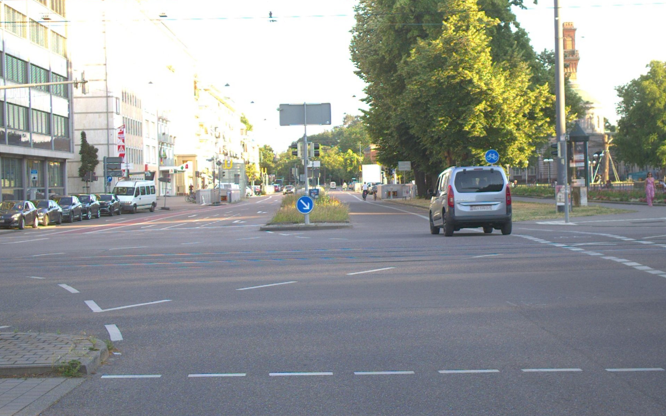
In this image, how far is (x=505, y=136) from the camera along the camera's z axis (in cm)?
5822

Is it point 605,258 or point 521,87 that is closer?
point 605,258

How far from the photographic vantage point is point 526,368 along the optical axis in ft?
33.8

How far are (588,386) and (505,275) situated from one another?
387 inches

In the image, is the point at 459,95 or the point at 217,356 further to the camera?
the point at 459,95

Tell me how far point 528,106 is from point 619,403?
52.7 meters

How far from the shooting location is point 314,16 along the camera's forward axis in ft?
86.8

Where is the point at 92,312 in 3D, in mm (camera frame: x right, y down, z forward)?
(-3030, 1304, 15075)

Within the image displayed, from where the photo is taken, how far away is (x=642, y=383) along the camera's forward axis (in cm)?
950

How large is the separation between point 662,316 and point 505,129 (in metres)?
45.6

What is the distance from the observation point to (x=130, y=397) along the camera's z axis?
8.97 m

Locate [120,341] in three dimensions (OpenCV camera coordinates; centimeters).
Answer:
(-218, 136, 1226)

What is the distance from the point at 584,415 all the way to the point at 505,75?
170ft

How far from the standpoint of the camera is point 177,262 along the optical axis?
24.1 metres

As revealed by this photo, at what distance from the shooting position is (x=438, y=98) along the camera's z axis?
60.0 meters

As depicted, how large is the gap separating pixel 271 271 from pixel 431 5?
48.3 m

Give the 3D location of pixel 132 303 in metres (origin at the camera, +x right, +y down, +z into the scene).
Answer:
(-2.67, 1.26, 15.92)

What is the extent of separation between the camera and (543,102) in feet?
199

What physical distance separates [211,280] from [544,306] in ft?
19.9

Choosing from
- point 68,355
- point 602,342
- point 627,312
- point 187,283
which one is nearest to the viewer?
point 68,355

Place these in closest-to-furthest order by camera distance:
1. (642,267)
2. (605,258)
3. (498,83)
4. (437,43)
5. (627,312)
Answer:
(627,312)
(642,267)
(605,258)
(498,83)
(437,43)

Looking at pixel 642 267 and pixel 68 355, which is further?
pixel 642 267

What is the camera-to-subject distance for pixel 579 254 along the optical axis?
2309cm
